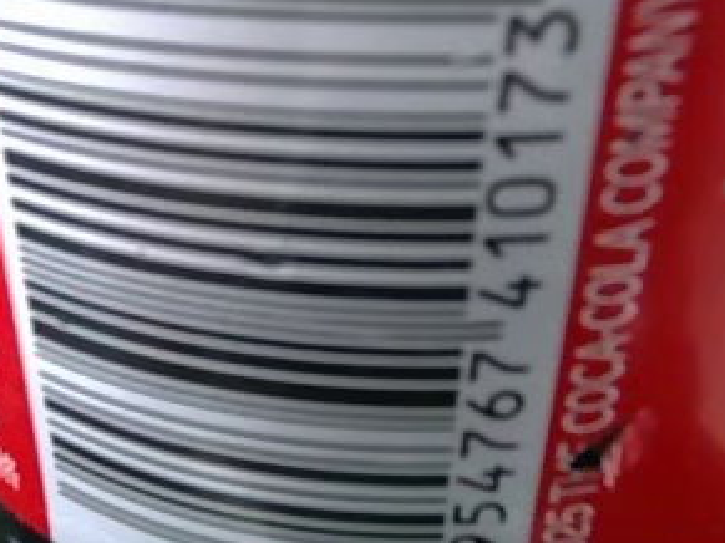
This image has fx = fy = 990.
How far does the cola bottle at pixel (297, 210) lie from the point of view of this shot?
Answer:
4.9 cm
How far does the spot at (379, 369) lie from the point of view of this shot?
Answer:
5.3 cm
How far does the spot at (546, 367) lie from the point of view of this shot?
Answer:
5.4 cm
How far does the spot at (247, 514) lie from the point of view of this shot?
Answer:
5.5 cm
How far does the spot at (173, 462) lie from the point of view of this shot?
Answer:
5.4 cm
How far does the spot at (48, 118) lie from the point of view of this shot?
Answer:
4.9 cm
